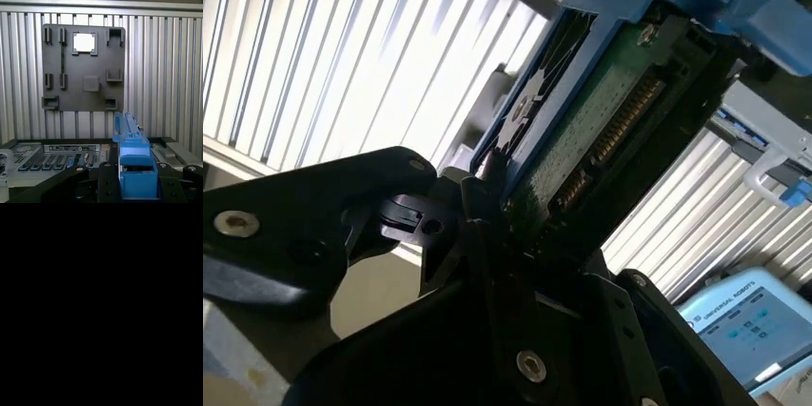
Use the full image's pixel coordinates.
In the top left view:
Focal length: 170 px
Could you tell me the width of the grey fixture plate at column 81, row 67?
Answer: 208 millimeters
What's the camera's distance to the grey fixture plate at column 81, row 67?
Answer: 432 millimeters
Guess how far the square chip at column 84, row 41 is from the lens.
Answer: 418 millimeters
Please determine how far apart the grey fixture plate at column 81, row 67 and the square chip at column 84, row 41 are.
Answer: 64 millimeters
